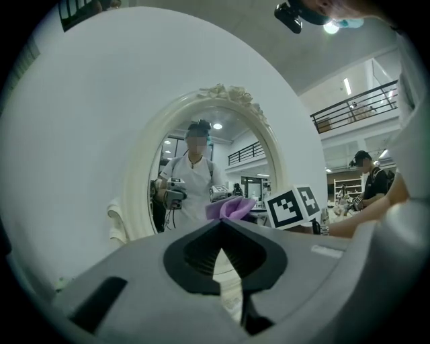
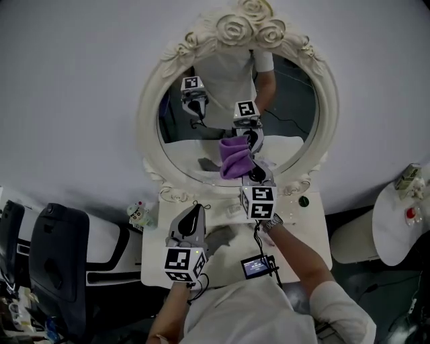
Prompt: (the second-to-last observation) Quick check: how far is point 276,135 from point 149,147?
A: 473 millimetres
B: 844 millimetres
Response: A

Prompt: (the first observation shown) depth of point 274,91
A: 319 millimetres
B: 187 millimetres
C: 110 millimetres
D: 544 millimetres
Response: D

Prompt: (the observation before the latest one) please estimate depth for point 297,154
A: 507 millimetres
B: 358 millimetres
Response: A

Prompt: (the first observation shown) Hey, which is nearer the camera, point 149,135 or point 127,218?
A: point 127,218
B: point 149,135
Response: A

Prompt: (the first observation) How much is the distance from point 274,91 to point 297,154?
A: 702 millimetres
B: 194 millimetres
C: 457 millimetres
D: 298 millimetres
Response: C

